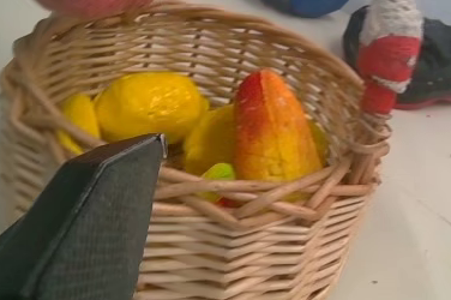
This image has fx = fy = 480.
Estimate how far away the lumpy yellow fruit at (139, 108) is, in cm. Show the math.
Physical size ≈ 7.2 cm
Endpoints: (95, 108), (209, 108)
Size in the image = 209 - 95 = 114 px
Depth = focal length · physical size / size in the image = 480 · 7.2 / 114 = 30.3 cm
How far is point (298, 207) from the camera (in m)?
0.19
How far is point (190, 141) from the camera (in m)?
0.31
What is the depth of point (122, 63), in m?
0.31
